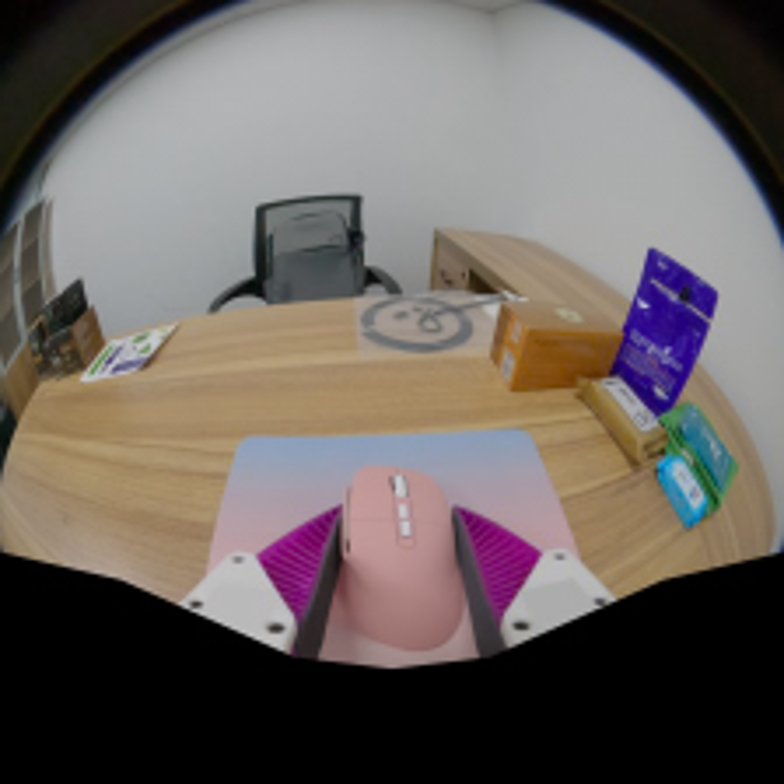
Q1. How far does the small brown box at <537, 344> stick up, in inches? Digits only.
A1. 3.0

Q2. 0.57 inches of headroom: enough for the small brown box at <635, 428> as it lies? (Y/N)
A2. N

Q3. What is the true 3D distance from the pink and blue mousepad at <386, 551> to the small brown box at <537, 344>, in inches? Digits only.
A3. 9.6

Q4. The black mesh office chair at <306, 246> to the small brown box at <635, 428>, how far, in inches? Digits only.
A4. 41.3

